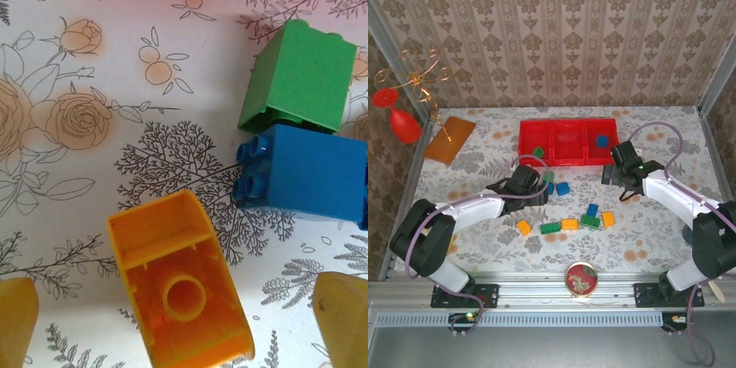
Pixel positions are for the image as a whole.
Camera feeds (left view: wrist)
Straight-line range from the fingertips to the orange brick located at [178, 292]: 7 millimeters.
